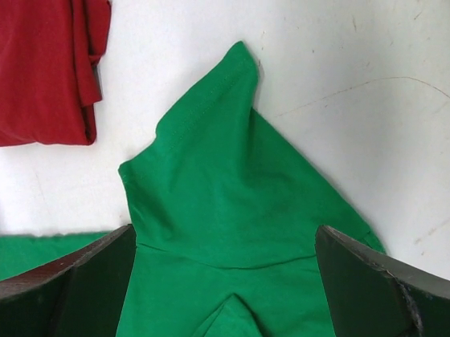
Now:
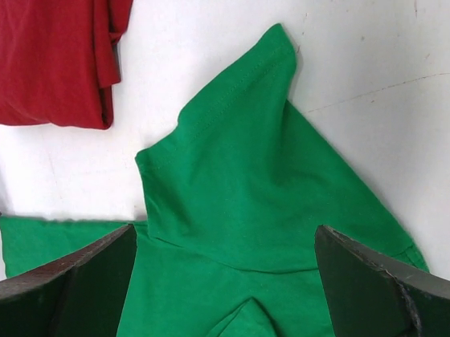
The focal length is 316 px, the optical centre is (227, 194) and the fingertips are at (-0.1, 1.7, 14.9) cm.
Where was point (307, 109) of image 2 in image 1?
[270, 116]
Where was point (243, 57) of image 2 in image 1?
[210, 72]
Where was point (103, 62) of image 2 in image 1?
[84, 83]
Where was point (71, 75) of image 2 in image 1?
[54, 96]
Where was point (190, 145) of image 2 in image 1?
[168, 155]
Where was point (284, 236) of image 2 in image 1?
[258, 233]
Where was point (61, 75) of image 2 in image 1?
[45, 97]
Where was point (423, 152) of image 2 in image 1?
[372, 147]
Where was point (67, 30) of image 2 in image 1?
[50, 54]
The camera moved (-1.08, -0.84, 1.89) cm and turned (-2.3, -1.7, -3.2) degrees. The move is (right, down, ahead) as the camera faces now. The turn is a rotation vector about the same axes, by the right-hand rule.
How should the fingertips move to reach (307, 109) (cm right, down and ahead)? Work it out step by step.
In image 1: (270, 116)
Lens distortion: small
With the camera's turn undone = (270, 116) rotated by (2.3, 1.7, 3.2) degrees = (285, 105)
Parallax in x = 285 - 307 = -22 px
Pixels from centre = 285 - 227 = 58 px
Depth = (focal length * move right - pixels from centre * move ahead) / parallax = (316 * (-1.08) - 58 * 1.89) / (-22) = (-341.28 - 109.62) / (-22) = -450.9 / (-22) = 20.5 cm
Right of the camera = (x - centre x) * depth / focal length = (307 - 227) * 20.5 / 316 = 5.2 cm
Down from the camera = (y - centre y) * depth / focal length = (109 - 194) * 20.5 / 316 = -5.5 cm
From the fingertips = (right, down, depth) - fingertips = (5.2, -5.5, 20.5) - (-0.1, 1.7, 14.9) = (5.3, -7.2, 5.6) cm
Between the fingers? no
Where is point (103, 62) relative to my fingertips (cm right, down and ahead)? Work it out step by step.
In image 1: (84, 83)
Lens distortion: small
With the camera's turn undone = (84, 83) rotated by (2.3, 1.7, 3.2) degrees = (100, 62)
Parallax in x = 100 - 103 = -3 px, too small to triangulate
Estimated depth ≈ 27.7 cm
Right of the camera ≈ -11.1 cm
Down from the camera ≈ -11.7 cm
From the fingertips = (right, down, depth) - fingertips = (-11.1, -11.7, 27.7) - (-0.1, 1.7, 14.9) = (-11.0, -13.4, 12.8) cm
Between the fingers? no
